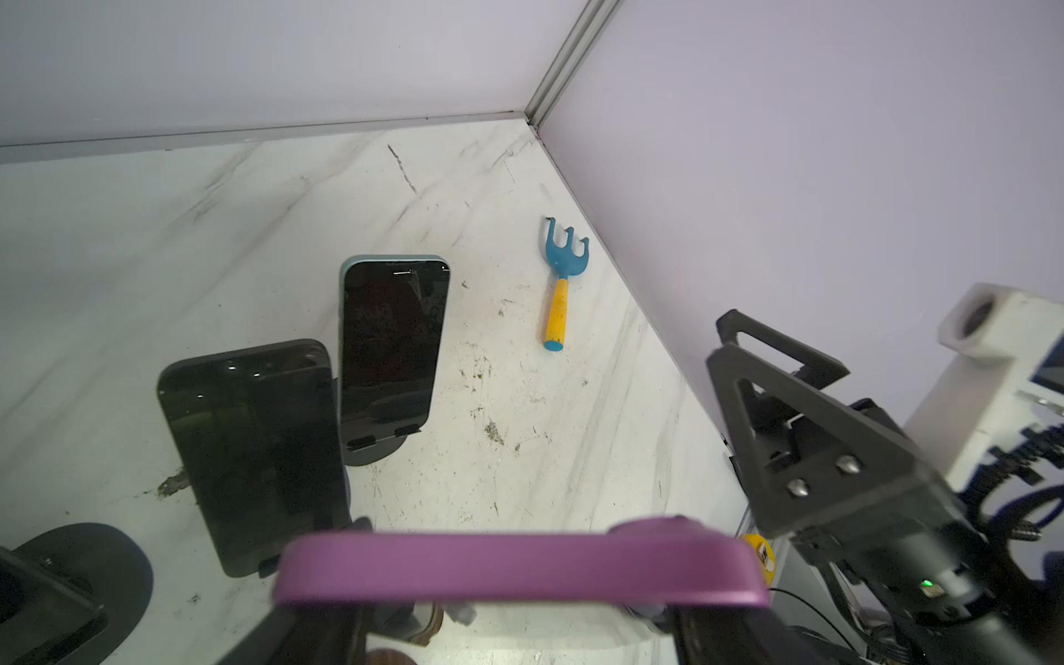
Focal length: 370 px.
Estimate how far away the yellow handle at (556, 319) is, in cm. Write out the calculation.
True size ~ 10.2 cm
Opposite edges: (553, 350), (562, 278)
Size in pixels = sqrt((562 - 553)**2 + (350 - 278)**2) = 73 px
Depth = focal length * true size / size in pixels = 370 * 10.2 / 73 = 51.7 cm
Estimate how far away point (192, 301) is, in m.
0.32
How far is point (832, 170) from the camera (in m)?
0.47
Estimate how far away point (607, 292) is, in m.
0.60
